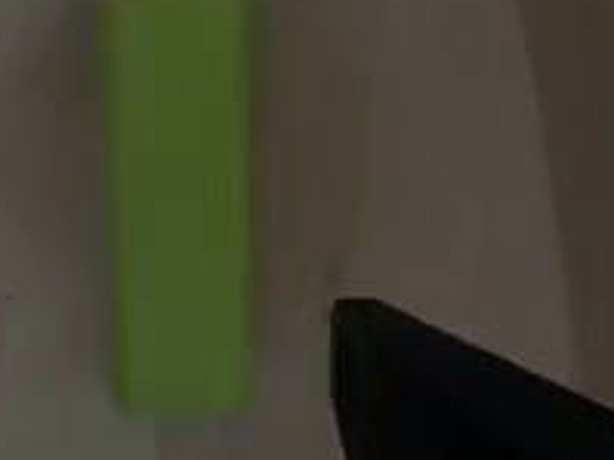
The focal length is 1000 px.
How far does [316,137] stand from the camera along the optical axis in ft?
0.617

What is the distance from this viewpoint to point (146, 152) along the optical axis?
169mm

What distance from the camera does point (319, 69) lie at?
0.186 metres

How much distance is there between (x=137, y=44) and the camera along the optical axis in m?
0.165

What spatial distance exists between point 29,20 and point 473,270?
3.68 inches

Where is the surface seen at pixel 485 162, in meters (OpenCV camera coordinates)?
(0.031, -0.013, 0.193)

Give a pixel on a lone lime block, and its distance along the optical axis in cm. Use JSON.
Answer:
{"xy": [183, 196], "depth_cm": 17.2}

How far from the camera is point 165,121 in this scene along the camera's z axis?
0.553 ft

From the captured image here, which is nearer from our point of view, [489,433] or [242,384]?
[489,433]

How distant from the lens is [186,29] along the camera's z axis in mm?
166

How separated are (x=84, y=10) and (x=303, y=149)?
0.047 meters

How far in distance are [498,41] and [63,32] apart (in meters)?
0.078

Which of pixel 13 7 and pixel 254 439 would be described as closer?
pixel 13 7

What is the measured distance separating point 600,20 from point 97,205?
95 mm

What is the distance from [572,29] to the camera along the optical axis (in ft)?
0.627

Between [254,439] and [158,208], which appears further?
[254,439]

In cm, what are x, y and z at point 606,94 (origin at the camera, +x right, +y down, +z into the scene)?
(5.1, -2.4, 19.4)

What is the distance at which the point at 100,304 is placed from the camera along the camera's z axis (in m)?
0.188
